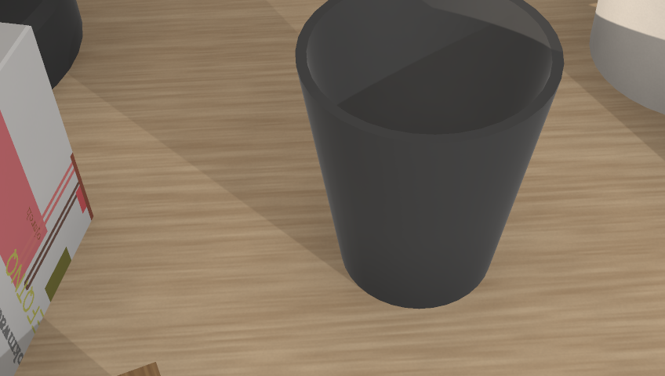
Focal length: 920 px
the cup at (432, 82) distance to camera	29 centimetres
range to pixel (394, 3)	27 centimetres
distance camera to pixel (52, 213)	29 centimetres
